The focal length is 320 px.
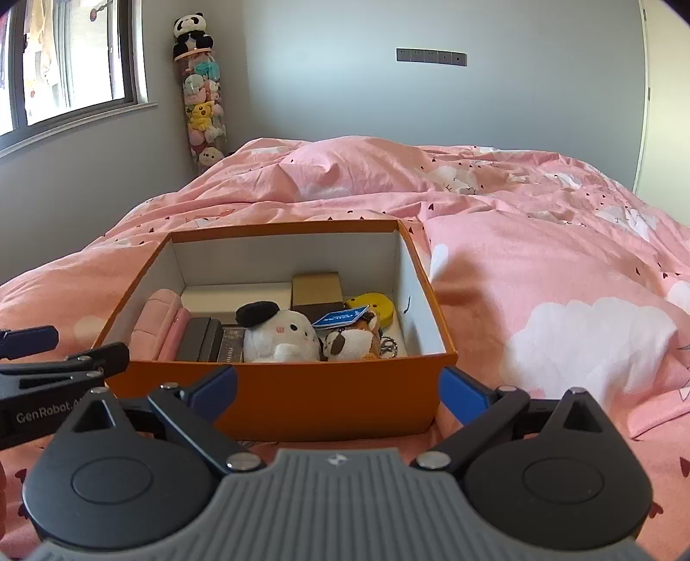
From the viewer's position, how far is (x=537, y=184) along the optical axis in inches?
33.44

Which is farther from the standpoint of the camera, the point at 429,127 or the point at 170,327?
the point at 429,127

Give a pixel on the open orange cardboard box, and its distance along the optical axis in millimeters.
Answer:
(276, 401), 229 millimeters

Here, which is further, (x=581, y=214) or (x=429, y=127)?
(x=429, y=127)

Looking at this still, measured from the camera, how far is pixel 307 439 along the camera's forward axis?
10.62 inches

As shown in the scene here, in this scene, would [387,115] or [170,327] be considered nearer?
[170,327]

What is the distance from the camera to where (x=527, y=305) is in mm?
256

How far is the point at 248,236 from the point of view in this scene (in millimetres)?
381

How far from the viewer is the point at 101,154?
1214mm

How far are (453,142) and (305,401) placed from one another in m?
2.012

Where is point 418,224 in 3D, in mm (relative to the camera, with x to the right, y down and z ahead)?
(138, -116, 549)

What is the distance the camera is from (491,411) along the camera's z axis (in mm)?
76

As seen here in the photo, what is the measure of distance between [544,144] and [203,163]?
7.457 feet

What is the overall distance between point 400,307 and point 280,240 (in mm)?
168

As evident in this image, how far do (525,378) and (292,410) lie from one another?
18.6 centimetres

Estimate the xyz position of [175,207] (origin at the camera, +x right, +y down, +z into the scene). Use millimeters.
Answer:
(-370, -188, 644)

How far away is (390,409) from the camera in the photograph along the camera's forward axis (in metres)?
0.244

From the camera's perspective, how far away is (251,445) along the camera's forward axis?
26.9 centimetres
